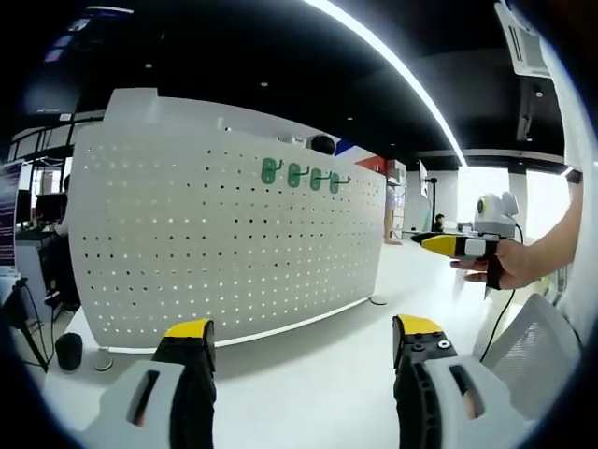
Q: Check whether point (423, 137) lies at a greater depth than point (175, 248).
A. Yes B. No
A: A
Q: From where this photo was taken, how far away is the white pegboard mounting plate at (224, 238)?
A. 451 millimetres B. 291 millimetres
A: B
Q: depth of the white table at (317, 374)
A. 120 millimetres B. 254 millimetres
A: B
